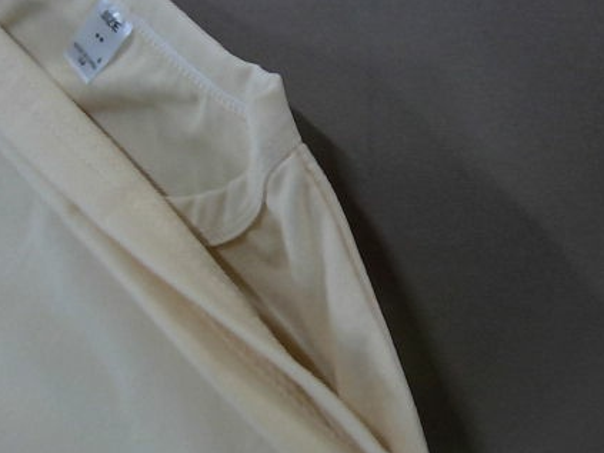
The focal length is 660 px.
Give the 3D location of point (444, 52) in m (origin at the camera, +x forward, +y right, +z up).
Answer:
(0.191, 0.042, 0.051)

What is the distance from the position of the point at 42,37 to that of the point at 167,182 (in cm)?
7.7

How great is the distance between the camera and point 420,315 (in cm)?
19.7

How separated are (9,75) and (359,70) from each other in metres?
0.129

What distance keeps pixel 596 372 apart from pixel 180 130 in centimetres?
14.7

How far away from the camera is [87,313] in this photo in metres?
0.234

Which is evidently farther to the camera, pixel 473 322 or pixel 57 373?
pixel 57 373

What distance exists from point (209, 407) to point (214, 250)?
4.8 centimetres

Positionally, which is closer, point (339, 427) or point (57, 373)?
point (339, 427)

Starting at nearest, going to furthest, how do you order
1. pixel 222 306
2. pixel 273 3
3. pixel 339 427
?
pixel 339 427 < pixel 222 306 < pixel 273 3

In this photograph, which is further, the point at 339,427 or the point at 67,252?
the point at 67,252

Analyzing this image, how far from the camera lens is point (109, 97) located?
232mm

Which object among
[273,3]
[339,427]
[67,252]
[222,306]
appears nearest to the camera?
[339,427]

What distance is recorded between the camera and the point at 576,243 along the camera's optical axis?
0.177 metres

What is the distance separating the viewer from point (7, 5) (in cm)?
25.4

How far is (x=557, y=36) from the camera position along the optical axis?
6.99 inches

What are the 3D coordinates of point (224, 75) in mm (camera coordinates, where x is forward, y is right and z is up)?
(212, -24, 48)

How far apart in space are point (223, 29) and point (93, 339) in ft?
0.374

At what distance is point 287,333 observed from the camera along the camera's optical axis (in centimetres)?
19.5

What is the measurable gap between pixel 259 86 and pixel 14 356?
137mm

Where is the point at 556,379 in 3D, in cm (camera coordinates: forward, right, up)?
(18.0, 7.1, -4.3)

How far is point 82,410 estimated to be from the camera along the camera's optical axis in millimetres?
237

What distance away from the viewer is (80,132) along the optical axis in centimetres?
23.2
